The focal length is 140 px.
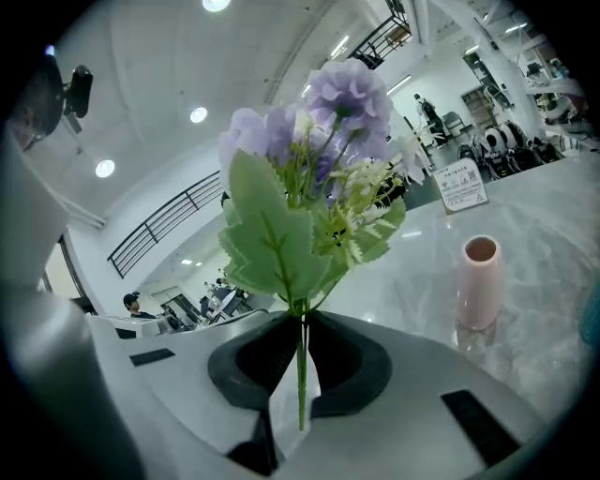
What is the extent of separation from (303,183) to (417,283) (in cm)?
28.2

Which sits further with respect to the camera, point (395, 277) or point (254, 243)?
point (395, 277)

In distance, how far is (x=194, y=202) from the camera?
3.53 metres

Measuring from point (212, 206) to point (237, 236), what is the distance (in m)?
4.83

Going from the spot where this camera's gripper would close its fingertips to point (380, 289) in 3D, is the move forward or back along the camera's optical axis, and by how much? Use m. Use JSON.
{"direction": "forward", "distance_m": 0.177}

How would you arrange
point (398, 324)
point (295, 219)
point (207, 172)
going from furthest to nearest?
point (207, 172), point (398, 324), point (295, 219)

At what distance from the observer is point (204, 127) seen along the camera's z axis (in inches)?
134.02

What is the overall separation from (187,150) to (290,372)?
225.38 inches

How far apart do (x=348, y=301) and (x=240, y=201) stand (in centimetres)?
33.1

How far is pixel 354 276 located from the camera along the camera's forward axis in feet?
1.25

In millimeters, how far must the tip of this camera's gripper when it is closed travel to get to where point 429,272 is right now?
276

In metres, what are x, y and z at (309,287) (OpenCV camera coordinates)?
(0.004, 0.031, 0.095)

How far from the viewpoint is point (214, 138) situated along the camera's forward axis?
152.28 inches

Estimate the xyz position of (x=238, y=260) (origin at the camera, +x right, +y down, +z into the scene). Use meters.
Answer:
(-0.043, 0.012, 0.088)

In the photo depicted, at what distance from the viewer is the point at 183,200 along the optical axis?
330.6 cm

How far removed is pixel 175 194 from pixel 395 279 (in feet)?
16.45

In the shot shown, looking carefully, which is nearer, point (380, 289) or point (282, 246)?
point (282, 246)

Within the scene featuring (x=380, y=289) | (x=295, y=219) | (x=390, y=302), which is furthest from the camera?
(x=380, y=289)

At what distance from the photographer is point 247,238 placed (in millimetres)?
84

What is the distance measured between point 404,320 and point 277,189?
0.27 metres

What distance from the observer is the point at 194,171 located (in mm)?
3491

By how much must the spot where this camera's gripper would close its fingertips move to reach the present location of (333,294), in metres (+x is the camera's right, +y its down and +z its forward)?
(0.090, 0.094, 0.274)

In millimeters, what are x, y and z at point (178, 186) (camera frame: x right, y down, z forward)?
(-3624, -1640, 3156)

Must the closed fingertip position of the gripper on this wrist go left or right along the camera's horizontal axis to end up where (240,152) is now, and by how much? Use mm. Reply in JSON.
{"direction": "left", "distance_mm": 32}

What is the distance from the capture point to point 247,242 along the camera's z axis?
0.08 meters

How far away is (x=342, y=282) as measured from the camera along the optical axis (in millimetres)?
395

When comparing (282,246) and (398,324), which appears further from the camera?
(398,324)
